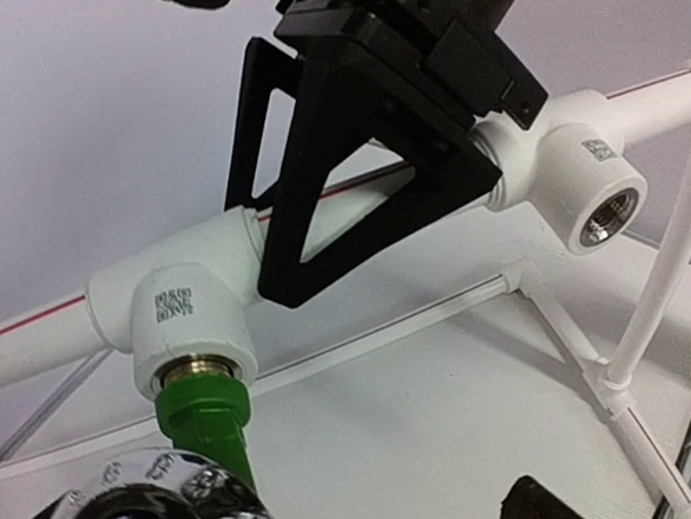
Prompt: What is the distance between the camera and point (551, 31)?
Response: I'd estimate 51.6 cm.

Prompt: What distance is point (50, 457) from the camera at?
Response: Roughly 52.4 cm from the viewpoint.

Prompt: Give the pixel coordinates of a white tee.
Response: (180, 305)

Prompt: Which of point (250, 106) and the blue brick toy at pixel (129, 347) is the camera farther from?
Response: I can't tell, because I don't see any blue brick toy.

